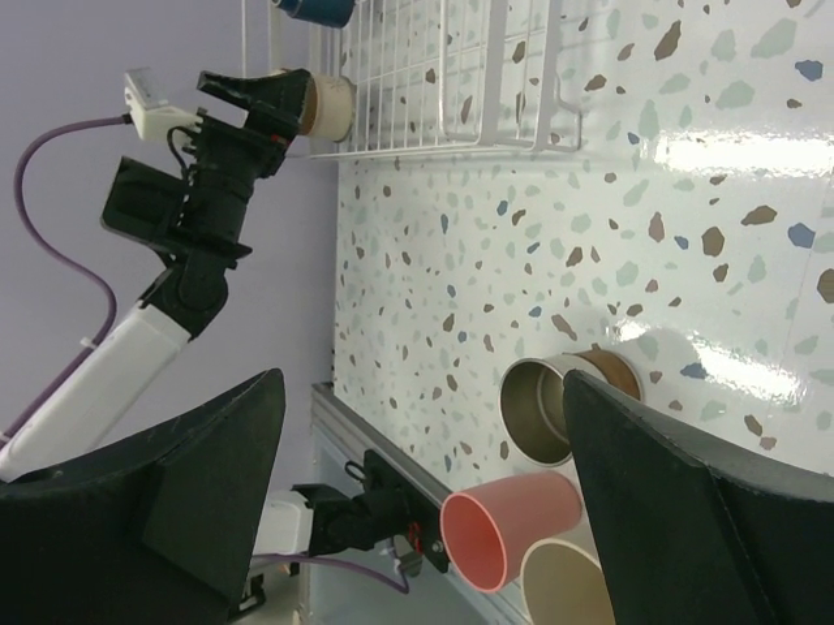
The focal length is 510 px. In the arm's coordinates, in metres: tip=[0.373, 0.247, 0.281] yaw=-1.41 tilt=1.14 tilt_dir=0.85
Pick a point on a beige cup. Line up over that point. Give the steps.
Beige cup: at (563, 580)
Where the gripper would land: (786, 325)
Gap right in the image ≈ -0.084 m
Gap up in the image ≈ -0.169 m
Image right, in the arm's axes = (cos(yaw), sin(yaw)) = (cos(-1.41), sin(-1.41)) = (0.160, -0.987)
Image up, in the arm's axes = (-sin(yaw), cos(yaw)) = (0.987, 0.160)
Move = gap right × image right + gap up × image up = -0.084 × (0.160, -0.987) + (-0.169) × (0.987, 0.160) = (-0.180, 0.056) m
Target = tip + move = (0.373, 0.247) + (-0.180, 0.056) = (0.193, 0.303) m
Distance to move = √((-0.180)² + 0.056²) = 0.189 m
Lined up to begin with (within 0.02 m)? 0.189 ≥ 0.02, so no
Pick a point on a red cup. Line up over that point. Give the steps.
Red cup: at (502, 537)
Where the gripper would land: (786, 325)
Gap right in the image ≈ -0.138 m
Gap up in the image ≈ -0.162 m
Image right, in the arm's axes = (cos(yaw), sin(yaw)) = (cos(-1.41), sin(-1.41)) = (0.160, -0.987)
Image up, in the arm's axes = (-sin(yaw), cos(yaw)) = (0.987, 0.160)
Move = gap right × image right + gap up × image up = -0.138 × (0.160, -0.987) + (-0.162) × (0.987, 0.160) = (-0.182, 0.110) m
Target = tip + move = (0.373, 0.247) + (-0.182, 0.110) = (0.191, 0.357) m
Distance to move = √((-0.182)² + 0.110²) = 0.213 m
Lined up to begin with (within 0.02 m)? 0.213 ≥ 0.02, so no
